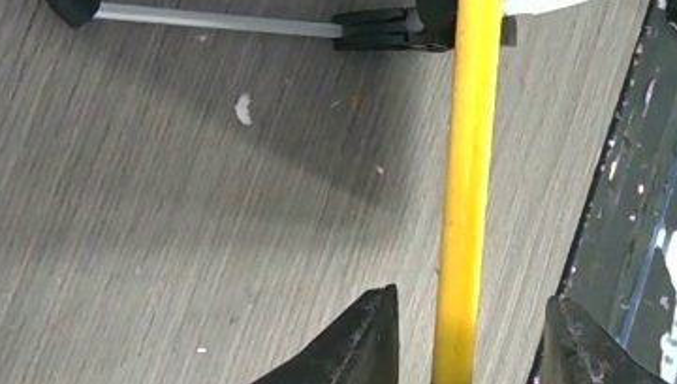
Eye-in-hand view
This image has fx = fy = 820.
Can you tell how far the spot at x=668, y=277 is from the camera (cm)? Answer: approximately 44.8 cm
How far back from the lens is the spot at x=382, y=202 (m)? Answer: approximately 0.326 m
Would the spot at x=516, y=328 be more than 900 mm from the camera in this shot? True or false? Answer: false
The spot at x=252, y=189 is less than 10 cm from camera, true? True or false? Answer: false
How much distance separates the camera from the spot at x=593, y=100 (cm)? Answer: approximately 39.6 cm
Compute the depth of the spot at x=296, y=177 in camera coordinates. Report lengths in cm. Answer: approximately 30.2 cm
